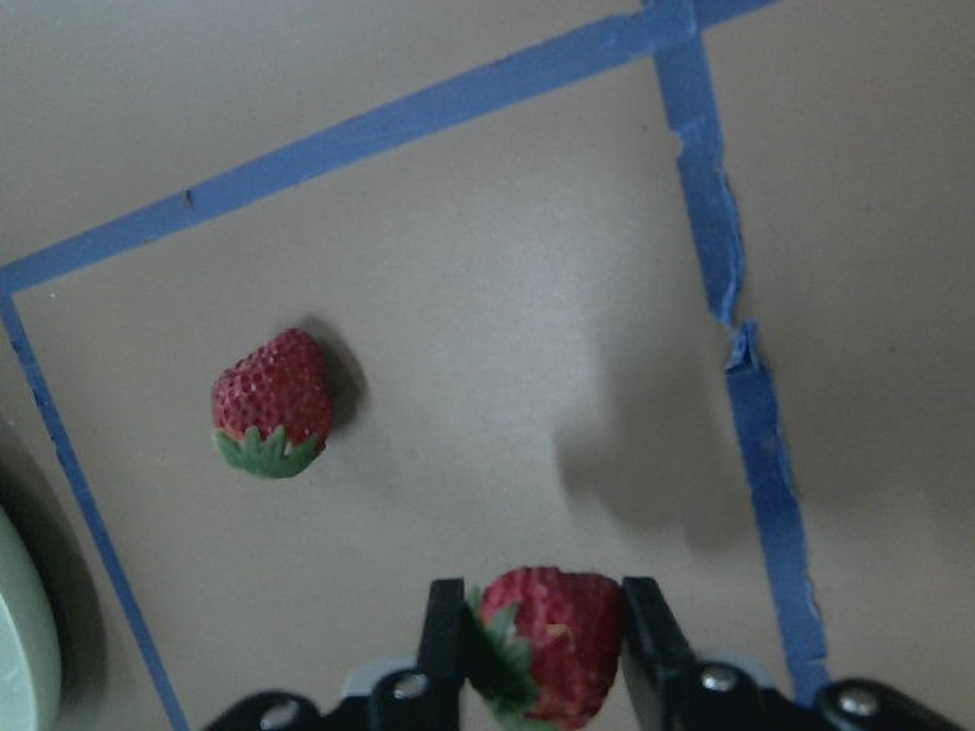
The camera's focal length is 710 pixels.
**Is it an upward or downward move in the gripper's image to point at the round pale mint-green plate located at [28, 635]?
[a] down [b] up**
[a]

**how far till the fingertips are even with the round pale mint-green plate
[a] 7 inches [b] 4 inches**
[b]

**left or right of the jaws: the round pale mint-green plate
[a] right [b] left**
[b]

